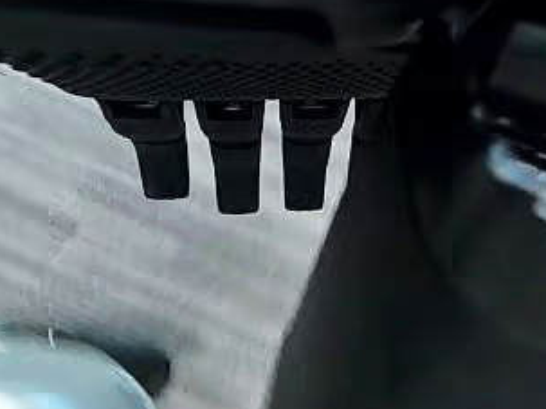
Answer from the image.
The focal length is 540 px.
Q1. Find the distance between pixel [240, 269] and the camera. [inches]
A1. Around 24.7 in.

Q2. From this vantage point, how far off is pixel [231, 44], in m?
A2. About 0.057 m from the camera.

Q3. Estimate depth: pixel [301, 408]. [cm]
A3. About 8.0 cm.

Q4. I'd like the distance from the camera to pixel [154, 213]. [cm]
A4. Its depth is about 63.3 cm.

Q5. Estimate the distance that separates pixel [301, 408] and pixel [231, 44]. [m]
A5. Approximately 0.052 m.

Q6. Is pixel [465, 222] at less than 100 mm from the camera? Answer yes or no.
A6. Yes.

